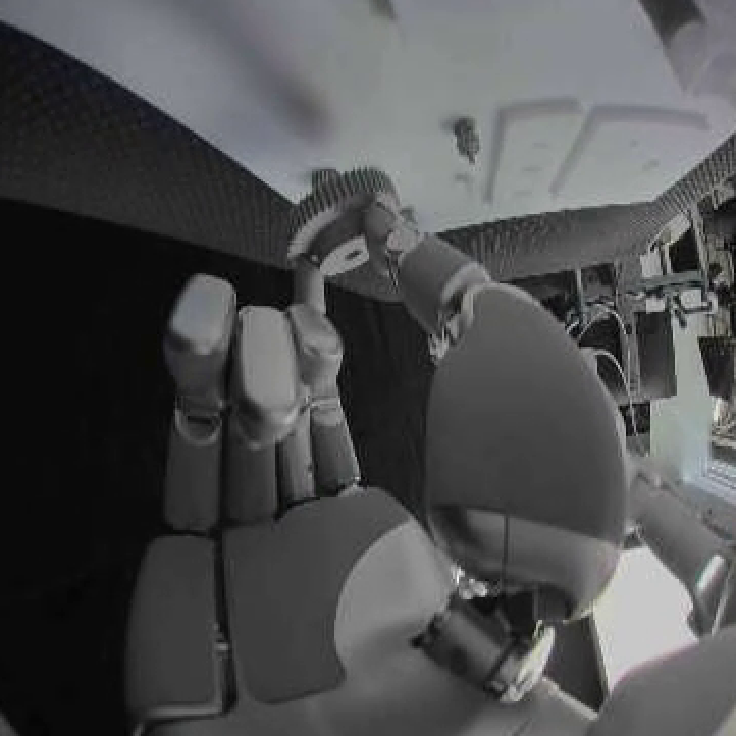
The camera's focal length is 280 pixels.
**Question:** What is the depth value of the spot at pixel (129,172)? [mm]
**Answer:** About 121 millimetres.

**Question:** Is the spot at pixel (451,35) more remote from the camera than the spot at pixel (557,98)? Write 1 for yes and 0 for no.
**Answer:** 0

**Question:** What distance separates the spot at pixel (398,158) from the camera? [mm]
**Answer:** About 166 millimetres.

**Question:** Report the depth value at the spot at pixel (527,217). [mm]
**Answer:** About 275 millimetres.

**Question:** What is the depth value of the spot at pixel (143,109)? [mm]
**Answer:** About 86 millimetres.

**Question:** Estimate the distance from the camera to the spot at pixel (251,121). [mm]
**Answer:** About 115 millimetres.

